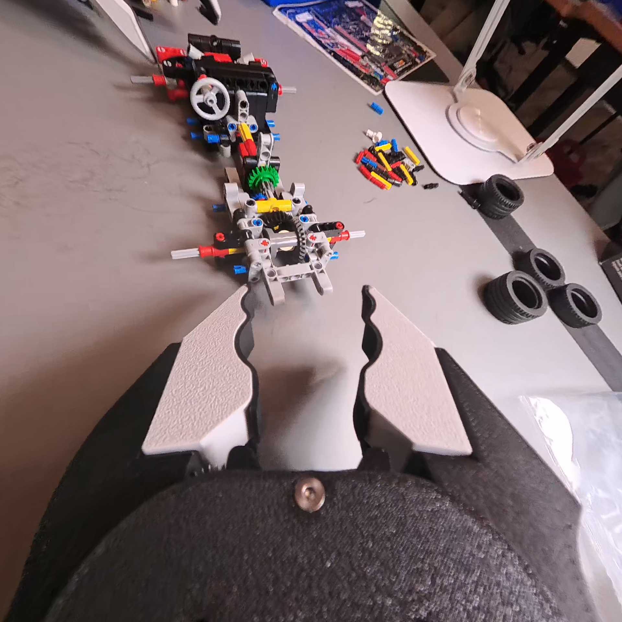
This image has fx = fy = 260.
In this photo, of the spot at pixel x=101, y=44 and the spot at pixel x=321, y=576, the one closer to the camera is the spot at pixel x=321, y=576.
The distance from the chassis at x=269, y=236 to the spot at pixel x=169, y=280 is 6.8 cm.
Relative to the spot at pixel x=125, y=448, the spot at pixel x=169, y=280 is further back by 10.2 cm.
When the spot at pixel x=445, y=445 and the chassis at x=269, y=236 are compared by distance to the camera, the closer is the spot at pixel x=445, y=445.
